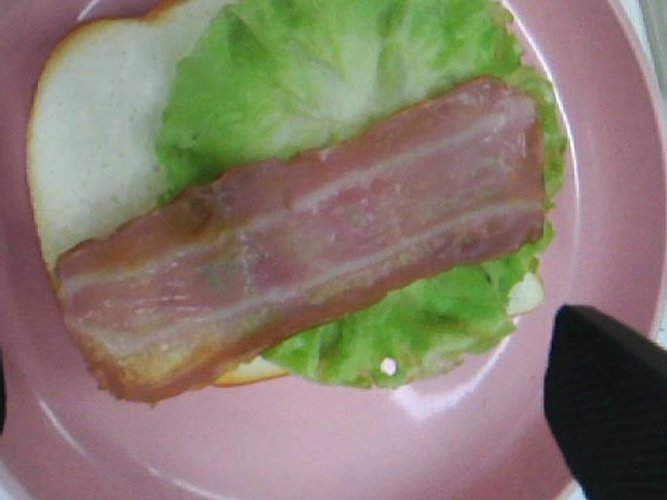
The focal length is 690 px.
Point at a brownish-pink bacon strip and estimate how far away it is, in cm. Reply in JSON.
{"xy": [264, 253], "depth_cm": 16.8}
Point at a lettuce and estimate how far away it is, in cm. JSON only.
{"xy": [357, 33], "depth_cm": 18.3}
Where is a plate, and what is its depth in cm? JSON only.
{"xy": [448, 459], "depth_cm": 21.3}
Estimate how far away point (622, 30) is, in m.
0.203
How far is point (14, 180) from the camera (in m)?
0.171
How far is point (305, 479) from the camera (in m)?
0.202
